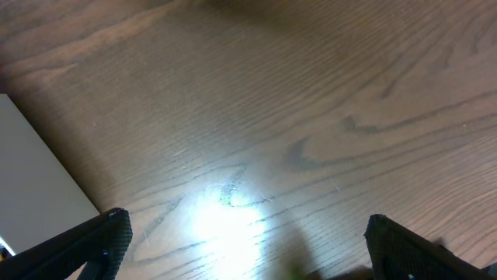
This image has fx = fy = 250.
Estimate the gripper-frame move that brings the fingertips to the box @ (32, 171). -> It's 214 mm to the left, 62 mm down and 140 mm forward.
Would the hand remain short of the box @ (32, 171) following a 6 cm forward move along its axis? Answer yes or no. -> yes
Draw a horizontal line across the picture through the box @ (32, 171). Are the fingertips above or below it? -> The fingertips appear below the box @ (32, 171) in the picture.
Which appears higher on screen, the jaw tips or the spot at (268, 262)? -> The jaw tips are higher in the photo.
